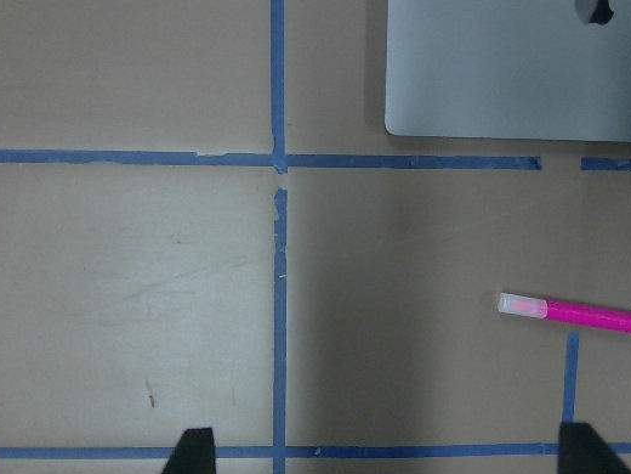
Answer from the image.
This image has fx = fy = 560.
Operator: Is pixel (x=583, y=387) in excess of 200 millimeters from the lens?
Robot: Yes.
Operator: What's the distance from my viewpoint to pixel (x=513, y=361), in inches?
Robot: 18.2 inches.
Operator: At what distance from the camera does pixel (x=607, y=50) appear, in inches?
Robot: 16.4 inches.
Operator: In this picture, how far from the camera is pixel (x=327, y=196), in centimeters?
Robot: 44.2 centimeters.
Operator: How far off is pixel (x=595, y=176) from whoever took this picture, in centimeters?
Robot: 43.9 centimeters.
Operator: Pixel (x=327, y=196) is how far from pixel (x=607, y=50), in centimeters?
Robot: 24.1 centimeters.
